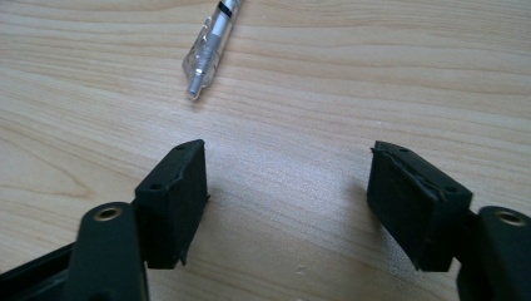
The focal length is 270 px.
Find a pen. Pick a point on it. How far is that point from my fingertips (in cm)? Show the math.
Where the fingertips would meet: at (286, 166), depth: about 11.2 cm
Pen: at (202, 59), depth: about 13.0 cm
Forward = object depth - fingertip depth = 13.0 - 11.2 = 1.8 cm
Right of the fingertips: about -3.9 cm
Down from the fingertips: about -5.0 cm
Total distance = sqrt(forward^2 + right^2 + down^2) = sqrt(1.8^2 + (-3.9)^2 + (-5.0)^2) = 6.6 cm
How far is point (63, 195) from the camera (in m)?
0.107
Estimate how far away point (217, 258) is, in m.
0.096
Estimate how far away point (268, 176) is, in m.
0.111
